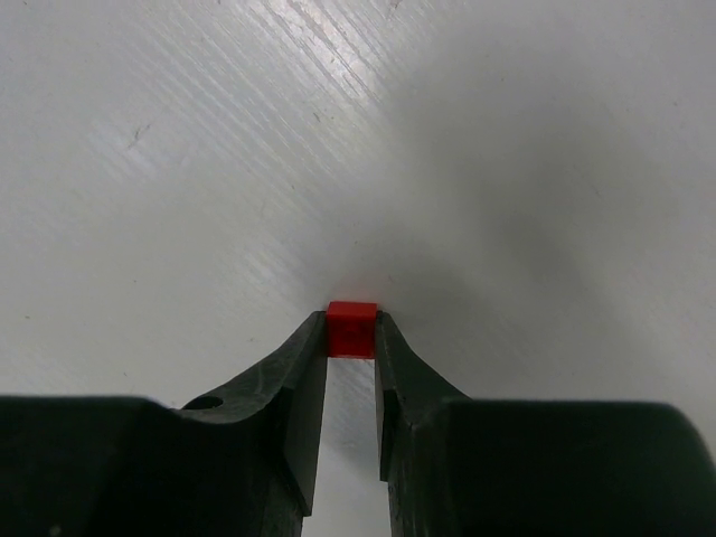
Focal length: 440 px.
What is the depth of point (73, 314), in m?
0.160
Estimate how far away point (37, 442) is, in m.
0.032
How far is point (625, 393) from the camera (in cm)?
14.8
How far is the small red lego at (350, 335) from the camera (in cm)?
14.4
